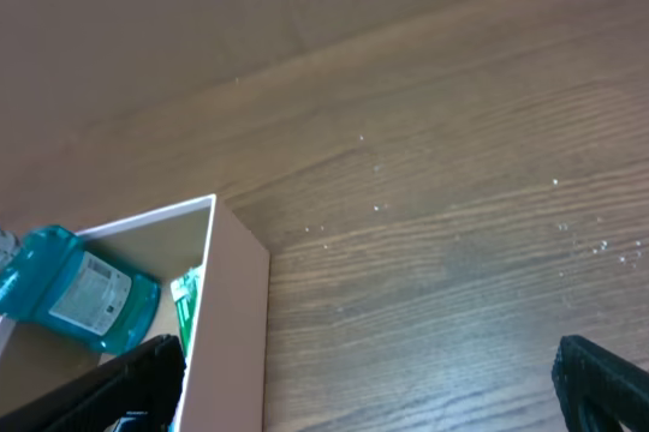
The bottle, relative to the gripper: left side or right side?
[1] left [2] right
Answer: 1
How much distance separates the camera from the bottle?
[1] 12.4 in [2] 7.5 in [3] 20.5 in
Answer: 1
